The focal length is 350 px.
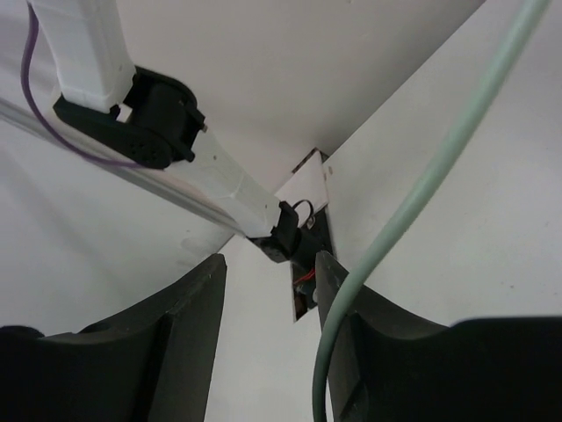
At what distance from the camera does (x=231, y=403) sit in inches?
26.23

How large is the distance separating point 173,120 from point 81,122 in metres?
0.095

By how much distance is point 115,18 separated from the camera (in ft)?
1.031

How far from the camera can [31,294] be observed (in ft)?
4.037

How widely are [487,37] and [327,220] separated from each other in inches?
15.70

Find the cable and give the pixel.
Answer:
(421, 184)

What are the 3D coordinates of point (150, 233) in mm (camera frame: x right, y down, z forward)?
(-413, 62, 1082)

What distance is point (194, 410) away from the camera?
0.098m

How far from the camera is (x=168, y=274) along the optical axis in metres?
1.220

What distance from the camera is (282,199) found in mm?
882

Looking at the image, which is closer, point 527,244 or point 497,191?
point 527,244

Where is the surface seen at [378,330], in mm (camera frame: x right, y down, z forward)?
(18, 22, 66)

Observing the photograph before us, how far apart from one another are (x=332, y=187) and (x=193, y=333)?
0.643 m

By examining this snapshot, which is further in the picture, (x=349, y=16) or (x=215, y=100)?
(x=215, y=100)

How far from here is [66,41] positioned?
0.298 m

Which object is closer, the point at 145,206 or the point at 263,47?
the point at 263,47

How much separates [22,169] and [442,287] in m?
1.019

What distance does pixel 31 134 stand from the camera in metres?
0.835
